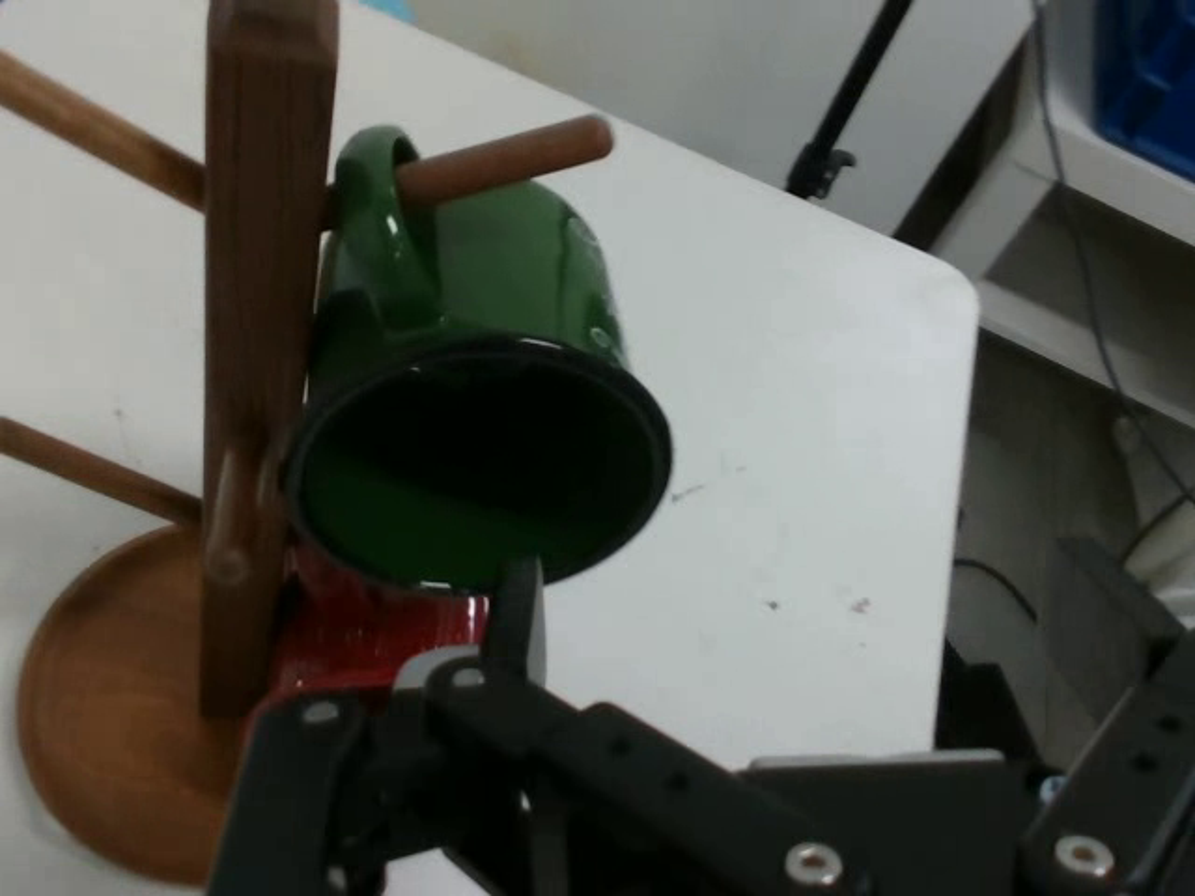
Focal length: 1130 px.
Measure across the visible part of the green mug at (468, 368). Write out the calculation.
Real size ≈ 7.8 cm
Edges: (312, 342), (654, 400)
Size in pixels = √((654 - 312)² + (400 - 342)²) = 347 px
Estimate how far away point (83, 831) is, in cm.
37.8
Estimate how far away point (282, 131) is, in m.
0.211
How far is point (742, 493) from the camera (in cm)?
55.8
